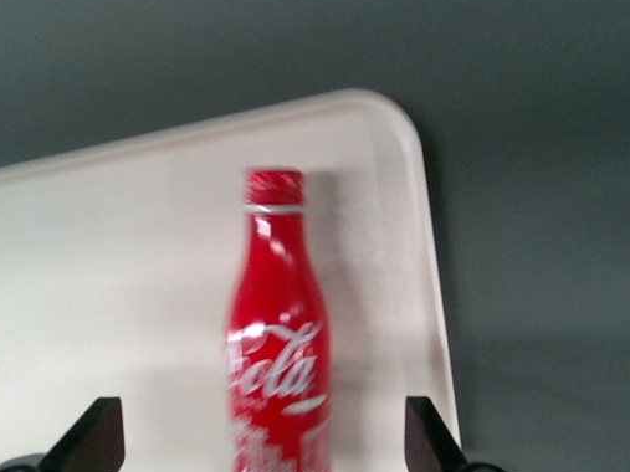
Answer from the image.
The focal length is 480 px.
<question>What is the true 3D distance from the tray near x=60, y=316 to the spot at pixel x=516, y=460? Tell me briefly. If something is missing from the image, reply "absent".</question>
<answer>~29.3 cm</answer>
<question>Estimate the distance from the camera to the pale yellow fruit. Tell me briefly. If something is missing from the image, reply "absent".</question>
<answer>absent</answer>
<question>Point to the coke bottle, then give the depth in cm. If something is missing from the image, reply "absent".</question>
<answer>x=281, y=359, 23.0 cm</answer>
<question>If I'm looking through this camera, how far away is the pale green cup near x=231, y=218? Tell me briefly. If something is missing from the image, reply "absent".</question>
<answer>absent</answer>
